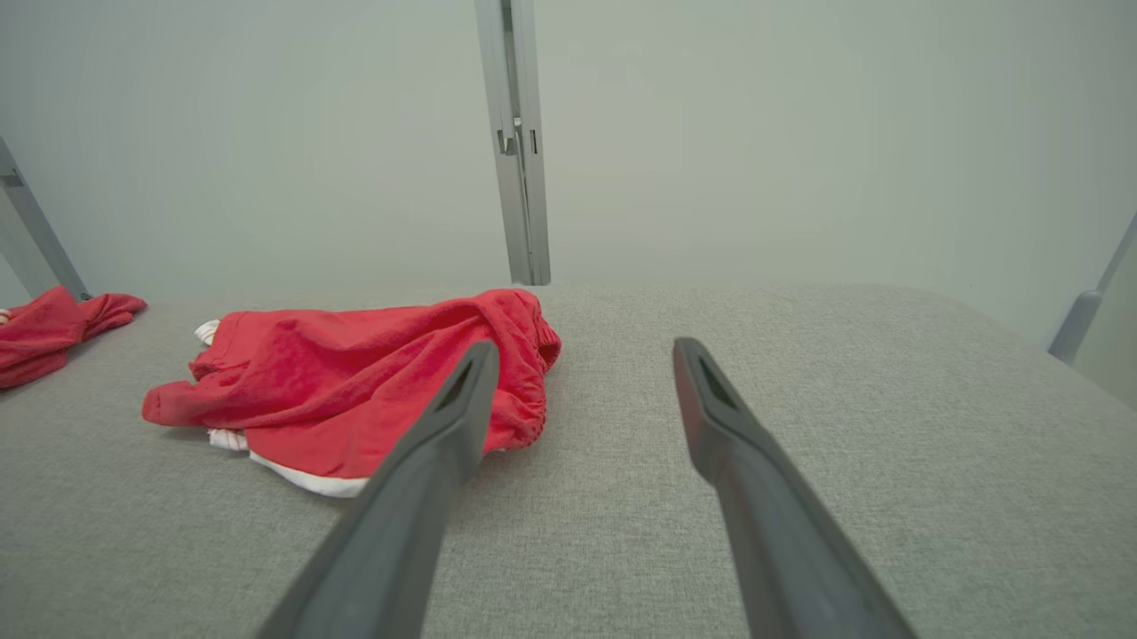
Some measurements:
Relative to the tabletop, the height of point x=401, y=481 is 15 centimetres.
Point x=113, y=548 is 0 centimetres above the tabletop.
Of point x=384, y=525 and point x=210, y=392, point x=384, y=525 is higher.
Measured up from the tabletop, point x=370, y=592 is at 15 centimetres.
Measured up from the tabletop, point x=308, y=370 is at 4 centimetres.
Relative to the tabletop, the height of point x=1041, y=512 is 0 centimetres.
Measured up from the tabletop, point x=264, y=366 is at 5 centimetres.
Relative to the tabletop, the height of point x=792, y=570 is 14 centimetres.
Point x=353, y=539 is 15 centimetres above the tabletop.
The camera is 20 centimetres above the tabletop.
